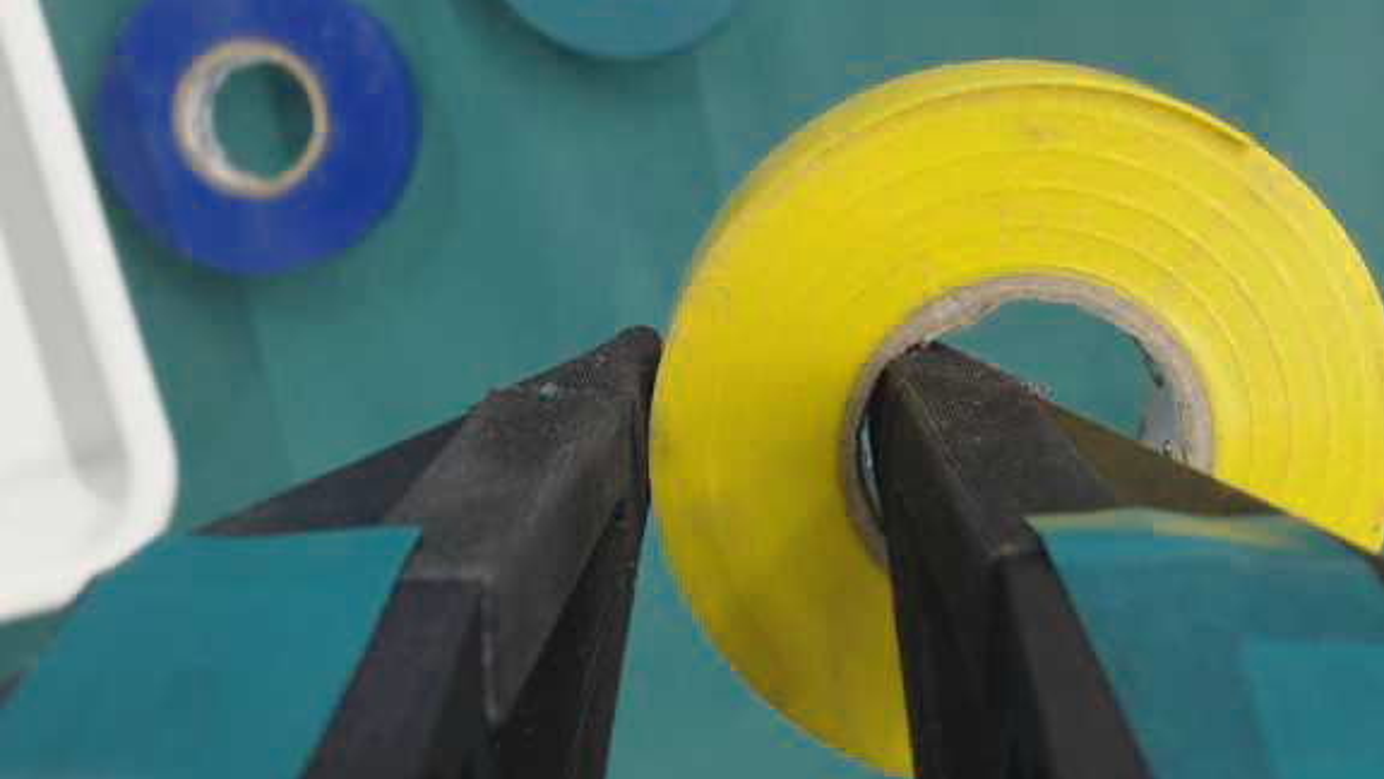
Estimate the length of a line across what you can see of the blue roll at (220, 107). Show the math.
Actual span ≈ 7.7 cm
Endpoints: (107, 70), (410, 171)
Span in pixels = √((410 - 107)² + (171 - 70)²) = 319 px
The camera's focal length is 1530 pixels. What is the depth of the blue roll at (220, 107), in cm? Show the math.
Depth = focal length · actual span / span in pixels = 1530 · 7.7 / 319 = 36.9 cm
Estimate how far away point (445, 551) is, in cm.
9.9
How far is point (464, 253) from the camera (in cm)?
39.2
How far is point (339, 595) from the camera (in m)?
0.091
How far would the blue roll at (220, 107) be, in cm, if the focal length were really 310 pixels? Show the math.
Depth = focal length · actual span / span in pixels = 310 · 7.7 / 319 = 7.5 cm
